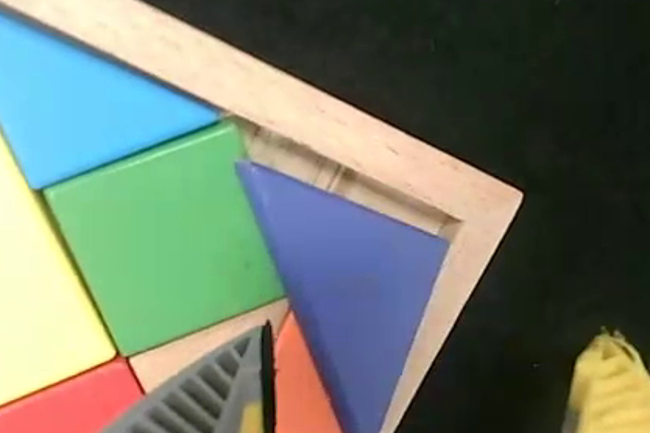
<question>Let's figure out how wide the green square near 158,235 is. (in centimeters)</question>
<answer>3.3 cm</answer>
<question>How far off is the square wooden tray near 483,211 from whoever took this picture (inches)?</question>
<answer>5.4 in</answer>
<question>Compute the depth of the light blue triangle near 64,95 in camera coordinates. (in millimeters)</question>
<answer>117 mm</answer>
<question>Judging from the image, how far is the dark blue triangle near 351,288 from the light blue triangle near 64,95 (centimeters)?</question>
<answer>6.3 cm</answer>
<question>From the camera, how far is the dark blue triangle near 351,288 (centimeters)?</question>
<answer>13.9 cm</answer>
